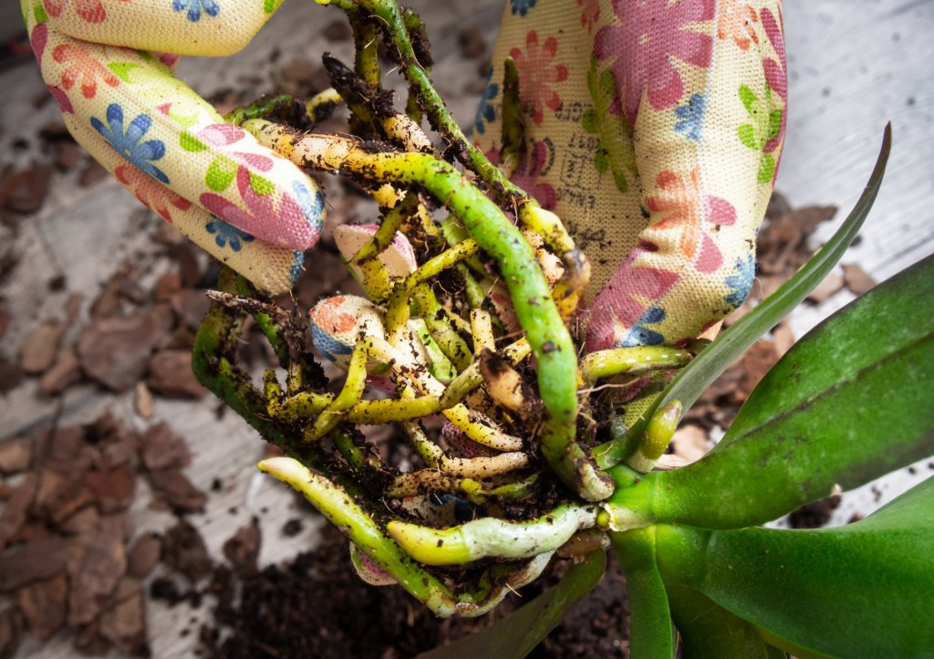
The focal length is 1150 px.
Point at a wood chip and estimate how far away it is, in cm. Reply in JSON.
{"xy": [122, 346], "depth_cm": 40.4}
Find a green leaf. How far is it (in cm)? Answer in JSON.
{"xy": [759, 315], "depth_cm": 22.7}
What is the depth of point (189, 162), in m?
0.23
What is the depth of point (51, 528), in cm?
38.3
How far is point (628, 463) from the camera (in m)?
0.24
